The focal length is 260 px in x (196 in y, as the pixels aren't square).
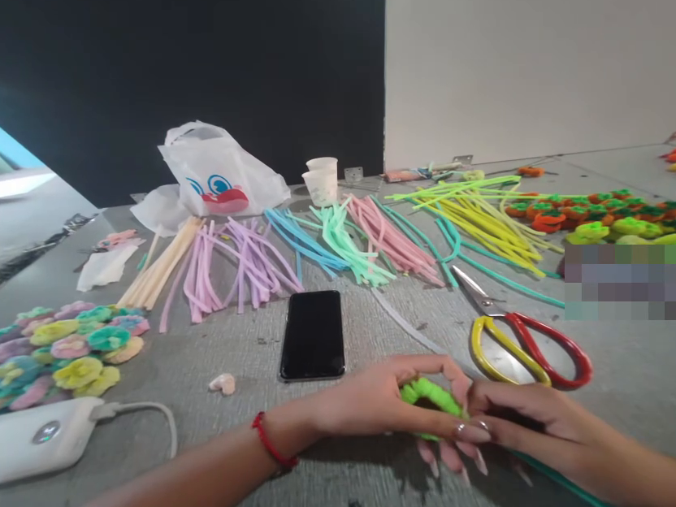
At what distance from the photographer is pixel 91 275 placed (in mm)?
449

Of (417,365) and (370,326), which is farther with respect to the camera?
(370,326)

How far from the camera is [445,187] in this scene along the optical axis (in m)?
0.589

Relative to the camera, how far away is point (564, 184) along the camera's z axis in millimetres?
543

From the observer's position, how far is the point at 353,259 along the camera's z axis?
385 millimetres

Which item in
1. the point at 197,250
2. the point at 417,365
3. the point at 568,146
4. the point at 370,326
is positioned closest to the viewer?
the point at 417,365

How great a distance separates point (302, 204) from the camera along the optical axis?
63.0 cm

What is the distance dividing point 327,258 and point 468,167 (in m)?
0.547

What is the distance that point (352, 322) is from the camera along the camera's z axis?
1.019 ft

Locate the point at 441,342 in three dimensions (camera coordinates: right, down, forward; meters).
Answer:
(0.116, 0.132, 0.275)

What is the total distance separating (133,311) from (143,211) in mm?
427

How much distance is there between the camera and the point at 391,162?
701 mm

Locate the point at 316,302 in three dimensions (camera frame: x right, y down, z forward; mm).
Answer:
(-29, 87, 332)

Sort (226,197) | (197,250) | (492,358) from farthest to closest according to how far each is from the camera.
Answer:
1. (226,197)
2. (197,250)
3. (492,358)

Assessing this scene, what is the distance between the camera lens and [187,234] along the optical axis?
0.539 metres

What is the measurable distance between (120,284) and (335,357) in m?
0.435

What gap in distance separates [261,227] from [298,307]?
0.939 ft

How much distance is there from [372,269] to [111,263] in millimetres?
485

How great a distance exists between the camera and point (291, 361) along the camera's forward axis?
0.262 m

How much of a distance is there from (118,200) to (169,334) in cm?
65.7

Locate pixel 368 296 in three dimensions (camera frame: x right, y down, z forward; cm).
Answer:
(4.2, 7.8, 34.6)

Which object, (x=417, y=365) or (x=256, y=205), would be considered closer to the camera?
(x=417, y=365)

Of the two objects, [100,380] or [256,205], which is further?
[256,205]
